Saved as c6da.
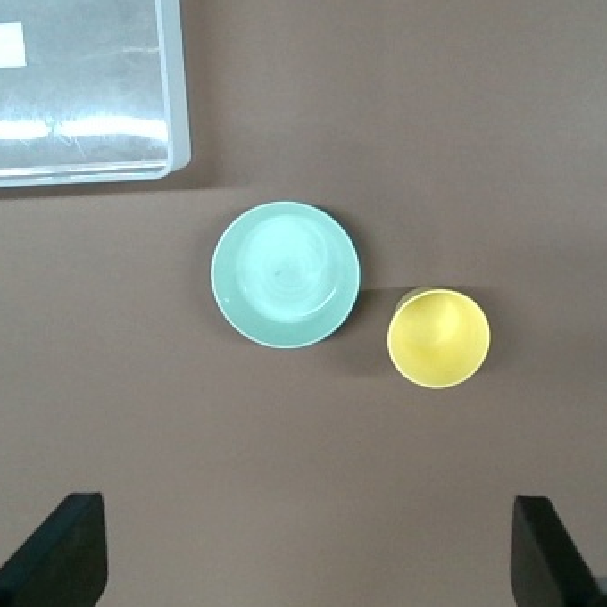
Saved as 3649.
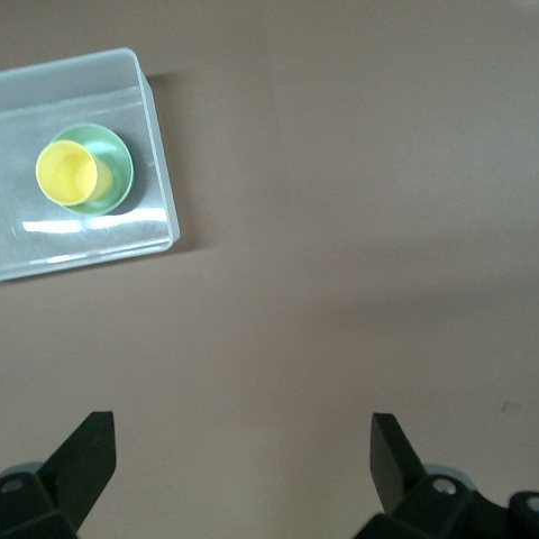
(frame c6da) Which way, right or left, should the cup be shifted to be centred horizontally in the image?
left
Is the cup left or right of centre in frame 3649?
left
